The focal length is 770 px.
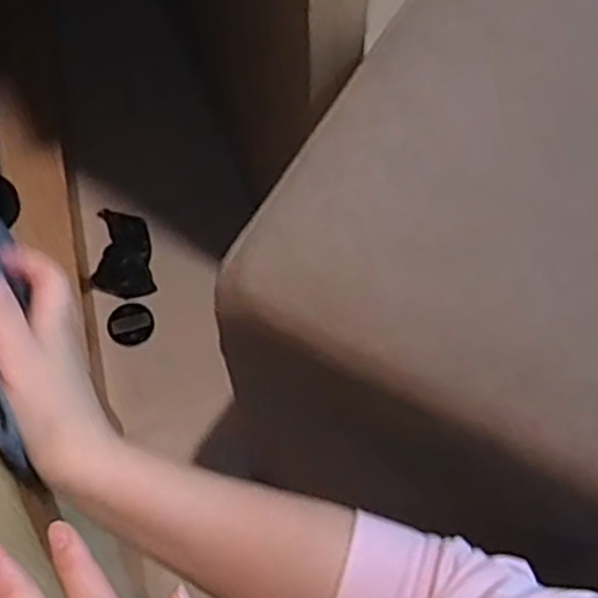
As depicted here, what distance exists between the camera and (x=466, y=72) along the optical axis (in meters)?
0.582

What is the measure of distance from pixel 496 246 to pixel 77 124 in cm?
82.4

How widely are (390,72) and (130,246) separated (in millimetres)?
539

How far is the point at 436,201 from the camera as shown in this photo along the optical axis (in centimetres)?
54.4

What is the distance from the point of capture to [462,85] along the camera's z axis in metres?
0.579

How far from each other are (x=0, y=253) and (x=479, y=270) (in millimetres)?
294

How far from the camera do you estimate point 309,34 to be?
601 millimetres

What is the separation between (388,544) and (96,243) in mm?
735

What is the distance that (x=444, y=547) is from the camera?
412 mm

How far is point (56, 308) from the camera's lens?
1.444ft

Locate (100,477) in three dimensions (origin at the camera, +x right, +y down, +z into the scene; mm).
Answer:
(-108, 96, 405)

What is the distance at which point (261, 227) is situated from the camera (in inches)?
20.32

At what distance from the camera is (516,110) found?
584 millimetres

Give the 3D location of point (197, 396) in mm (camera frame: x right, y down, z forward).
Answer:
(-125, 120, 938)

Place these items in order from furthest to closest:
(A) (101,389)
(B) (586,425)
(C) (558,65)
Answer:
1. (A) (101,389)
2. (C) (558,65)
3. (B) (586,425)

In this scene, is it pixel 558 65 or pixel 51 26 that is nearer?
pixel 558 65

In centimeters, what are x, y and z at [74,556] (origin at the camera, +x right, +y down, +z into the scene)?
(-9.8, 11.2, 32.2)

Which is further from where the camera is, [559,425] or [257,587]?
[559,425]

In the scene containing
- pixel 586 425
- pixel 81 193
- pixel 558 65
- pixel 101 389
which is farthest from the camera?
pixel 81 193

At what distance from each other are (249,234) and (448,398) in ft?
0.550

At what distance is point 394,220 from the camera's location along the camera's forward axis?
52.2cm

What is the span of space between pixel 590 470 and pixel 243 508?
0.209 m

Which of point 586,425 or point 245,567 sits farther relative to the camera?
point 586,425
